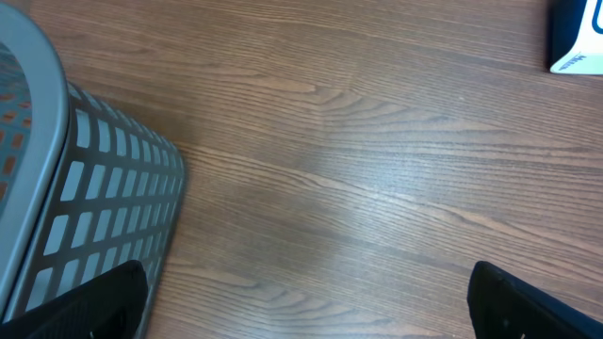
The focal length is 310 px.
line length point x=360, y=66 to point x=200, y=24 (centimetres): 24.9
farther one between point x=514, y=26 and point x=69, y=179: point x=514, y=26
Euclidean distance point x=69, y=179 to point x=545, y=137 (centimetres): 52.4
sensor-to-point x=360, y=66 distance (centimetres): 43.5
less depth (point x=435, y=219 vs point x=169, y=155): point x=169, y=155
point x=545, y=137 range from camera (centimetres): 40.7
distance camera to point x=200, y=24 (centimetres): 46.0
